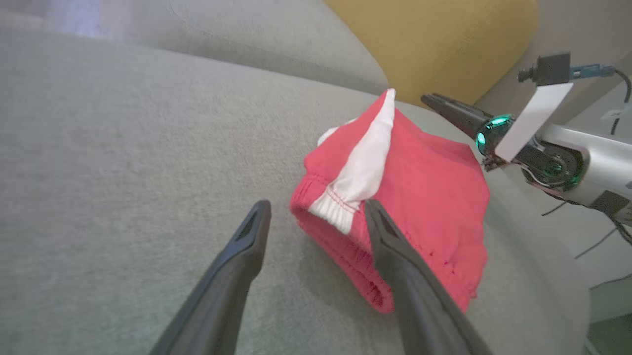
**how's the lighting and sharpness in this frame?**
Lighting is soft and a bit hazy, with the image slightly soft overall.

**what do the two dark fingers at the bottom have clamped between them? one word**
Nothing

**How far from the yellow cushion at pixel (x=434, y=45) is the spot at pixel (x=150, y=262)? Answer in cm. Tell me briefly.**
roughly 73.2 centimeters

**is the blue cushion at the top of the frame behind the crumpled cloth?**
Yes, but it's yellow, not blue

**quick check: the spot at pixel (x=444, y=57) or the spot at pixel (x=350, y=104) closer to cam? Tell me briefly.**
That's the spot at pixel (x=350, y=104).

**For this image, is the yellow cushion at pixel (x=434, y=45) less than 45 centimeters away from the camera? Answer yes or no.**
no

